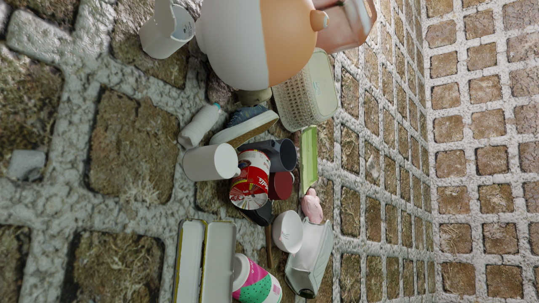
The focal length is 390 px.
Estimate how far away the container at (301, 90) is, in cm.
113.6
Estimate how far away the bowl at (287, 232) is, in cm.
105.6
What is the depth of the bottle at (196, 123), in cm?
83.9
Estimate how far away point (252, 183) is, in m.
0.858
